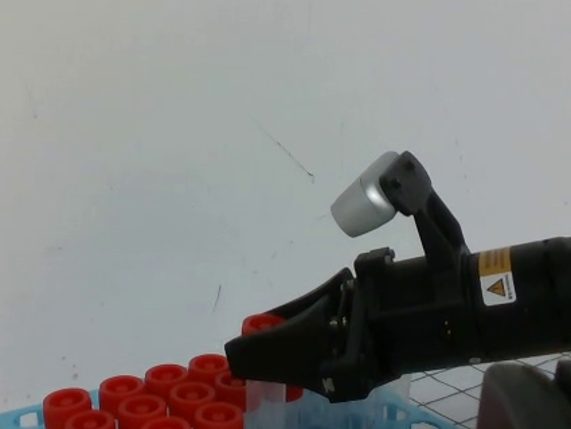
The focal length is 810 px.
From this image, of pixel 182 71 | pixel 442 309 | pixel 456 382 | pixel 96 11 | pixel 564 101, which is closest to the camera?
pixel 442 309

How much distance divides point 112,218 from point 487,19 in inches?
19.60

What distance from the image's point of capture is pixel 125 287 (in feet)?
2.469

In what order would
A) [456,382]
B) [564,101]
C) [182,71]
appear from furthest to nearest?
[564,101] > [456,382] > [182,71]

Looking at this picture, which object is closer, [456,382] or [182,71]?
[182,71]

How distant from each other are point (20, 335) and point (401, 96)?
1.548ft

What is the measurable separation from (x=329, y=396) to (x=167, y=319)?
0.354 metres

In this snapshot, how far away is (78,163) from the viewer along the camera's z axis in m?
0.702

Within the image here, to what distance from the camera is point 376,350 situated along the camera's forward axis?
1.525 ft

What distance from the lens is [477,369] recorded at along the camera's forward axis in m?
0.859

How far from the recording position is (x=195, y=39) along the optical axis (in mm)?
745

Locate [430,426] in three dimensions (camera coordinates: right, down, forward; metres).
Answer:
(0.109, 0.160, 0.629)

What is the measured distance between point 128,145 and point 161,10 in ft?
0.406

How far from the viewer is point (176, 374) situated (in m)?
0.554

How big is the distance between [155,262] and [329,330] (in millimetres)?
339

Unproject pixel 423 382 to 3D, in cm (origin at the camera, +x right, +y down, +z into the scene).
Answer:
(13.7, 16.7, 82.5)

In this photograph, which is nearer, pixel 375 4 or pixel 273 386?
pixel 273 386

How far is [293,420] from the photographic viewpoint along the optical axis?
55.8cm

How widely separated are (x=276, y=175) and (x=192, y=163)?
0.322ft

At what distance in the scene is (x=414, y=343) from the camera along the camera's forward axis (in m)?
0.458

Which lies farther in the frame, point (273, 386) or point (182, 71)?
point (182, 71)

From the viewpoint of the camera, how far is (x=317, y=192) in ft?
2.835

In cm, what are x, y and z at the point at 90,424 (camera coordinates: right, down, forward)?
(-11.7, 12.6, 48.5)
